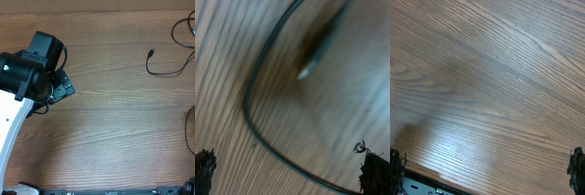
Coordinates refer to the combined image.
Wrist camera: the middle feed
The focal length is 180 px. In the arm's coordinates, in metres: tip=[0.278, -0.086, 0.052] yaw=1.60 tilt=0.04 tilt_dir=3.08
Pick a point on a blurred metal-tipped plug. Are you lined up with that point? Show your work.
Blurred metal-tipped plug: at (305, 71)
Where the gripper would land: (290, 111)
Error right in the picture: about 0.012 m
Error up in the picture: about 0.035 m
Picture right, in the arm's axes = (cos(yaw), sin(yaw)) = (cos(1.60), sin(1.60)) = (-0.029, 1.000)
Picture up, in the arm's axes = (-sin(yaw), cos(yaw)) = (-1.000, -0.029)
Move = error right * picture right + error up * picture up = 0.012 * (-0.029, 1.000) + 0.035 * (-1.000, -0.029) = (-0.035, 0.011) m
Goal = tip + move = (0.278, -0.086) + (-0.035, 0.011) = (0.243, -0.075) m
Distance to move = sqrt((-0.035)^2 + 0.011^2) = 0.037 m
Lined up (within 0.02 m)? 0.037 >= 0.02, so no
